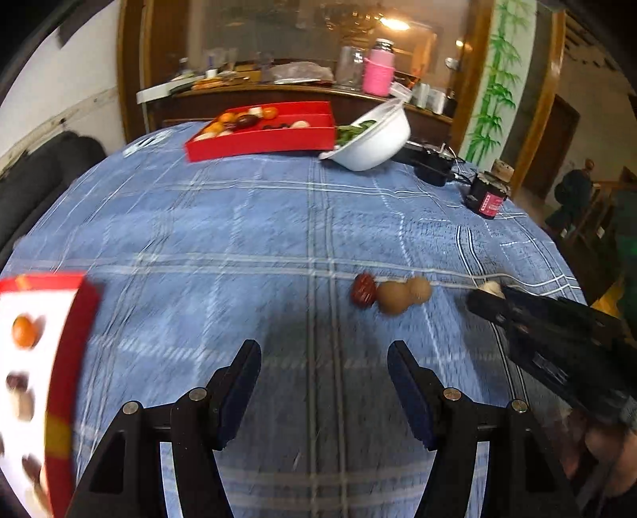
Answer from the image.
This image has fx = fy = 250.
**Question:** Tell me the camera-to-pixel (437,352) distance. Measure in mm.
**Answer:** 154 mm

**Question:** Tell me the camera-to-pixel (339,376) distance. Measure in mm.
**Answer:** 139 mm

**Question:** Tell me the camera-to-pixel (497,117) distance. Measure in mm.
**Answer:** 520 mm

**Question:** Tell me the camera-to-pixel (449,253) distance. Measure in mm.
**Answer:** 226 mm

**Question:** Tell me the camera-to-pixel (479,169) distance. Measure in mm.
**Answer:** 449 mm

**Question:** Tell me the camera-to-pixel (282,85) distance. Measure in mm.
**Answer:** 539 mm

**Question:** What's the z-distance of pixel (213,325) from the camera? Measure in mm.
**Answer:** 149 mm

